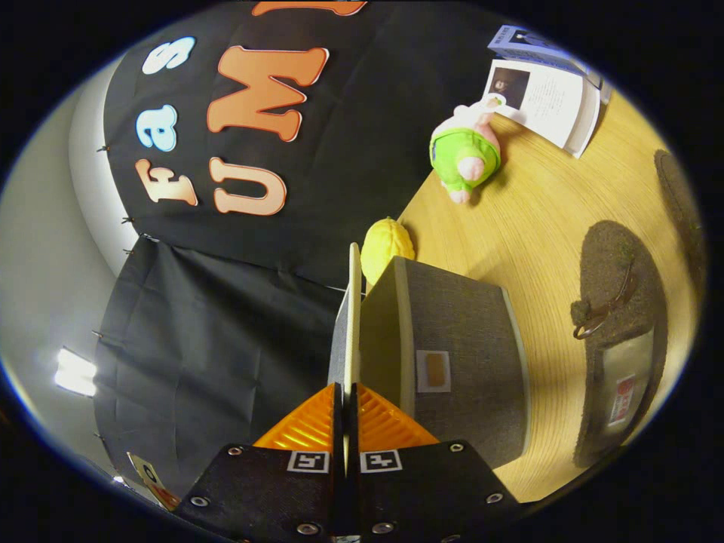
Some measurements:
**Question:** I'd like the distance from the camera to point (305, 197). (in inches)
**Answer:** 32.0 inches

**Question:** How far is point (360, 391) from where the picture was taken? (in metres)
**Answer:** 0.126 metres

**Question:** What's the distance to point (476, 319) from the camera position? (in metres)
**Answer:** 0.233 metres

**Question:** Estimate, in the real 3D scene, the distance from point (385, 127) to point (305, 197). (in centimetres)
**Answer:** 39.6 centimetres

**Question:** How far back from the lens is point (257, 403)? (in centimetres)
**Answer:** 80.0 centimetres

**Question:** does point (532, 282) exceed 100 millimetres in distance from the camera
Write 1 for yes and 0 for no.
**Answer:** 1

